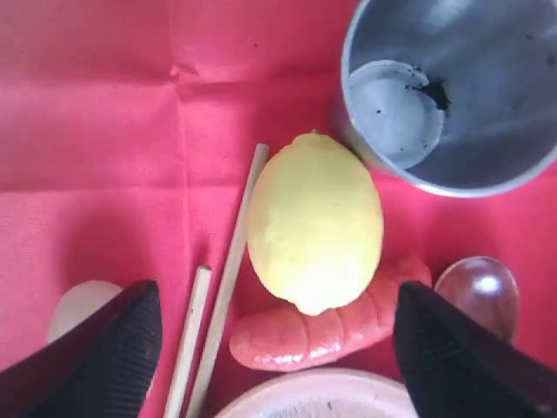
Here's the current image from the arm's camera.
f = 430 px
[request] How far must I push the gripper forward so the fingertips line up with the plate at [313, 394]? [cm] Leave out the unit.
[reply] 4.9
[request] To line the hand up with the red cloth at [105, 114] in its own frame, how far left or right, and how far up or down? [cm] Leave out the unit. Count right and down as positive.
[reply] [-8.0, -3.7]
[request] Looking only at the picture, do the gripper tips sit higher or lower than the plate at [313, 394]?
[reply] higher
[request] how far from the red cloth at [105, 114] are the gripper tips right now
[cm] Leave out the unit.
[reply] 13.5
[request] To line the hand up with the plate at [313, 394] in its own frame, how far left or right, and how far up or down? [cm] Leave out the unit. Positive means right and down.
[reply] [1.5, 7.9]
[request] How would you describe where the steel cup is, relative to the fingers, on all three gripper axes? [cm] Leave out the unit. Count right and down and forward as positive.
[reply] [8.1, -4.5, 10.2]
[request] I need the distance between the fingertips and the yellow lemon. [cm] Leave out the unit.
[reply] 4.5
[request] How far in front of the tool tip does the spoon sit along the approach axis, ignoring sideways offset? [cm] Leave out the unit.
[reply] 7.5
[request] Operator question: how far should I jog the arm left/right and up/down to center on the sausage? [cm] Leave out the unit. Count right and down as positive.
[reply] [1.8, 4.6]
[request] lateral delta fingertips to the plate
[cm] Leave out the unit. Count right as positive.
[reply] 1.5
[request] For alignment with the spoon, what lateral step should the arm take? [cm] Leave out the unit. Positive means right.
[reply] 9.5
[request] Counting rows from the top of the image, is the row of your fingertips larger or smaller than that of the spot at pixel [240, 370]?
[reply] smaller
